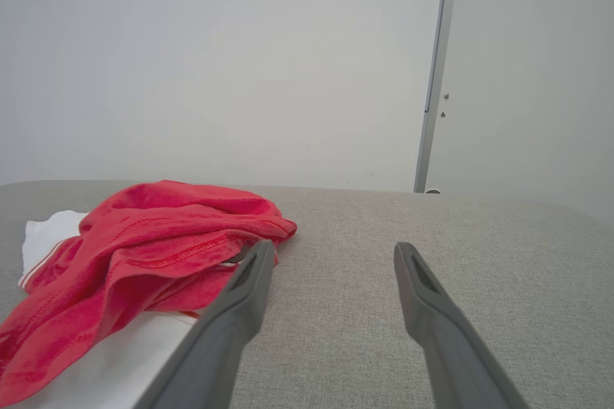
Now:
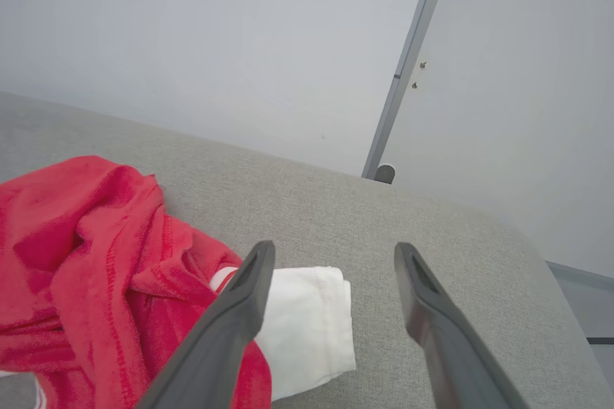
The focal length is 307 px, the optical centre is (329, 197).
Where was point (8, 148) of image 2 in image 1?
hidden
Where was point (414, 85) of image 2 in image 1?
[442, 114]
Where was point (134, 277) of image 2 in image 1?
moved
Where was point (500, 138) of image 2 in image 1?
[535, 143]
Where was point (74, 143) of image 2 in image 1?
hidden
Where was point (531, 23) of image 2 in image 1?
[531, 41]
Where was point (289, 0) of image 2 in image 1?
[328, 68]
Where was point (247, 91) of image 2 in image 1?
[302, 148]
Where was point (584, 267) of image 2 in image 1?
out of view
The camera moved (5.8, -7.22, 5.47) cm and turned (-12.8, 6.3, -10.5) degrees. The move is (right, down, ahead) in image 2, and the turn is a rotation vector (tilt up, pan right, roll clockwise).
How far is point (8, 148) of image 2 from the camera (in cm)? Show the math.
Match in image 1: hidden, so can't triangulate
Estimated depth ≈ 32.6 cm
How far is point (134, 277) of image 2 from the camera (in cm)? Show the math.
Match in image 1: it moved, so can't triangulate
Estimated depth ≈ 17.6 cm
